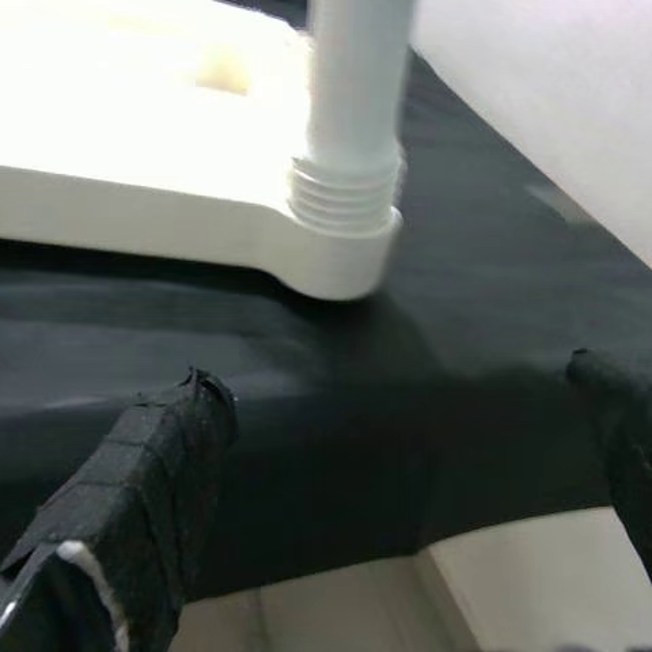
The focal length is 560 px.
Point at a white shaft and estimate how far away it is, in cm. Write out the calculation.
Location: (347, 173)
Opposite edges: (312, 109), (397, 118)
Size in the image = sqrt((397 - 312)**2 + (118 - 109)**2) = 85 px
True size ~ 3.1 cm
Distance from the camera = focal length * true size / size in the image = 560 * 3.1 / 85 = 20.4 cm
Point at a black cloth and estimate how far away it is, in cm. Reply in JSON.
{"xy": [410, 414], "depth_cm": 20.5}
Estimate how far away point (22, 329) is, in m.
0.180
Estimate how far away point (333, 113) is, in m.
0.196
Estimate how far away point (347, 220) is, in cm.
21.4
